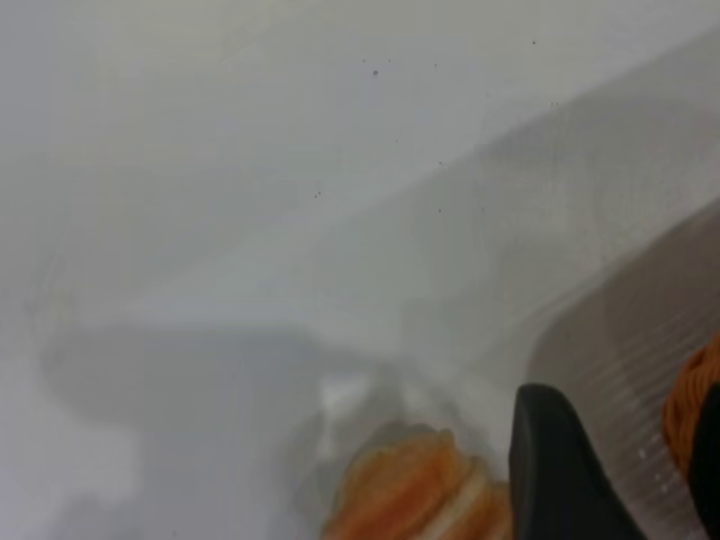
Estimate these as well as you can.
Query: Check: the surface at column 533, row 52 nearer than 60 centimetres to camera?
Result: yes
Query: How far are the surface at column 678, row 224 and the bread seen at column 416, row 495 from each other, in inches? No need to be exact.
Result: 7 inches
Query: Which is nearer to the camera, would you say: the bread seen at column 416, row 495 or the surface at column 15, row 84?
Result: the bread seen at column 416, row 495
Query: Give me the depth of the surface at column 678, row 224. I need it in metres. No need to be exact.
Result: 0.30 metres
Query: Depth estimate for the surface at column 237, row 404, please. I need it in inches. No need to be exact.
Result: 10 inches
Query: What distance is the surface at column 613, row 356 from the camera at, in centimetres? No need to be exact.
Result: 28 centimetres
